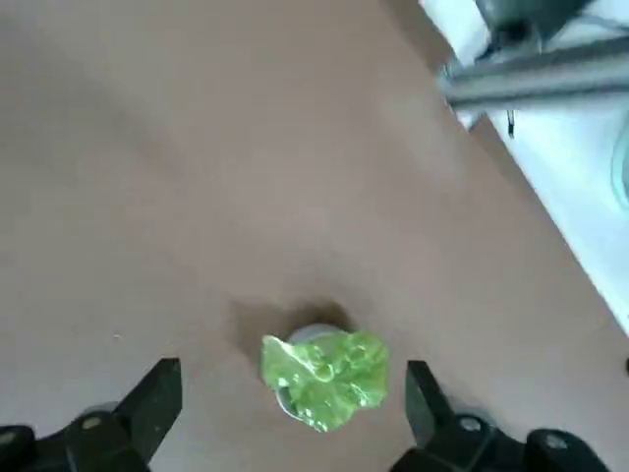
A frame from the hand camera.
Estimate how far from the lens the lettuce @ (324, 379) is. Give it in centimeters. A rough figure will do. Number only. 41
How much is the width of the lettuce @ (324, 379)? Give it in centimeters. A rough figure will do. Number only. 14
